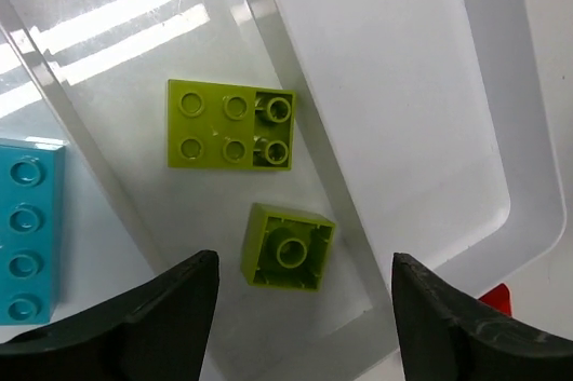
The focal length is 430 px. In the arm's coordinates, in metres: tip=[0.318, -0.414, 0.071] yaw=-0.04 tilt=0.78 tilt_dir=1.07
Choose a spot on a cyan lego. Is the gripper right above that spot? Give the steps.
Cyan lego: pixel (22, 173)
Where the gripper would land: (280, 244)
Gap right in the image ~ -0.086 m
Gap up in the image ~ 0.033 m
Image right, in the arm's axes = (cos(yaw), sin(yaw)) = (cos(-0.04), sin(-0.04)) = (0.999, -0.040)
Image up, in the arm's axes = (-sin(yaw), cos(yaw)) = (0.040, 0.999)
Move = gap right * image right + gap up * image up = -0.086 * (0.999, -0.040) + 0.033 * (0.040, 0.999) = (-0.085, 0.036) m
New position = tip + move = (0.318, -0.414) + (-0.085, 0.036) = (0.233, -0.378) m
Length of the move = sqrt((-0.085)**2 + 0.036**2) = 0.092 m
Lined up (within 0.02 m)? 0.092 >= 0.02, so no
